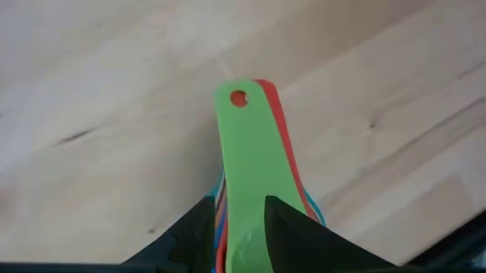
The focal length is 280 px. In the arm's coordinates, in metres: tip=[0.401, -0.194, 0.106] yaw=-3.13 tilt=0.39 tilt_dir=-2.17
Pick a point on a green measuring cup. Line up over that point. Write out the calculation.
Green measuring cup: at (257, 168)
Going straight down, the gripper lands at: (193, 179)
Gap right in the picture ≈ 0.019 m
Gap up in the picture ≈ 0.013 m
Picture right, in the arm's axes = (cos(yaw), sin(yaw)) = (cos(-3.13), sin(-3.13)) = (-1.000, -0.012)
Picture up, in the arm's axes = (-sin(yaw), cos(yaw)) = (0.012, -1.000)
Move = gap right × picture right + gap up × picture up = 0.019 × (-1.000, -0.012) + 0.013 × (0.012, -1.000) = (-0.019, -0.013) m
Goal = tip + move = (0.401, -0.194) + (-0.019, -0.013) = (0.382, -0.207) m
Length of the move = √((-0.019)² + (-0.013)²) = 0.023 m
Lined up to begin with (within 0.02 m)? 0.023 ≥ 0.02, so no
